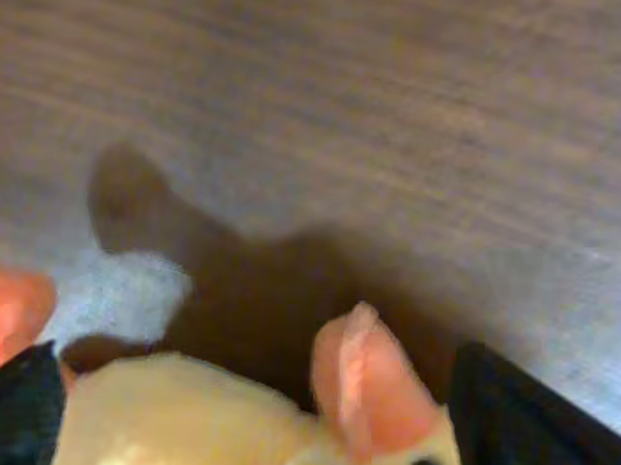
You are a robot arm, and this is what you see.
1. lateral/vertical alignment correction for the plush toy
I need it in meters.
0.019 m left; 0.037 m down.
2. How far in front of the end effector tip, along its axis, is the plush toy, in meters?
0.021 m.
